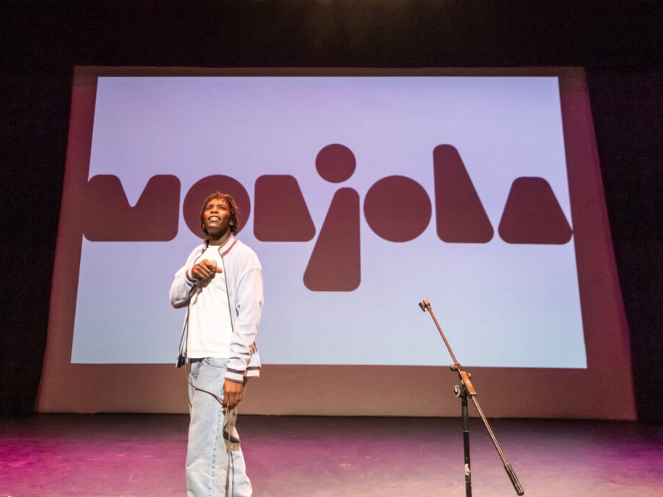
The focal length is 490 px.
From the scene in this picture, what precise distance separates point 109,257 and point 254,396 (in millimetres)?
1622

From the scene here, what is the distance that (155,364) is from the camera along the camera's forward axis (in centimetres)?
384

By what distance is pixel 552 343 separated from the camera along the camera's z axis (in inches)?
149

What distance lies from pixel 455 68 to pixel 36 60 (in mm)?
3646

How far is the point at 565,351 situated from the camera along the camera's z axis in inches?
149

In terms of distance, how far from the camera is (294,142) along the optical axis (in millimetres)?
4065

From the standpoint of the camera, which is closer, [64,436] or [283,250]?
[64,436]

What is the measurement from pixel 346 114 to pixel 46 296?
9.40 feet

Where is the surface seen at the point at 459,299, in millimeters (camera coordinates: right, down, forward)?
(1007, 400, 3818)

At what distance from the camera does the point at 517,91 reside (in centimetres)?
415

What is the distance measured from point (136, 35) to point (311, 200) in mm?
2075

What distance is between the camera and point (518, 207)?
3.97 meters

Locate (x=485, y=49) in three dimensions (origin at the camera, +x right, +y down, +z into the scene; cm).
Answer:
(132, -170, 416)

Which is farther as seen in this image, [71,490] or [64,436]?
[64,436]

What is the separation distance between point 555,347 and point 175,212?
3.22m

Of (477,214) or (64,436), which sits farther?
(477,214)

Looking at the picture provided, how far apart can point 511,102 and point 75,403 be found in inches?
171

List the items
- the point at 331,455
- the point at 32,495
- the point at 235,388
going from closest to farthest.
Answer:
the point at 235,388, the point at 32,495, the point at 331,455

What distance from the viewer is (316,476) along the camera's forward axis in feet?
7.83

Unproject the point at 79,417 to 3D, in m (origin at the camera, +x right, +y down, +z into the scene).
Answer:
(-1.93, 1.29, 3.74)

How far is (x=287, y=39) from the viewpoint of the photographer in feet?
13.6

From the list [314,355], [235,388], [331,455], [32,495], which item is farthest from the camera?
[314,355]

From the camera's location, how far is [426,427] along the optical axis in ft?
11.4
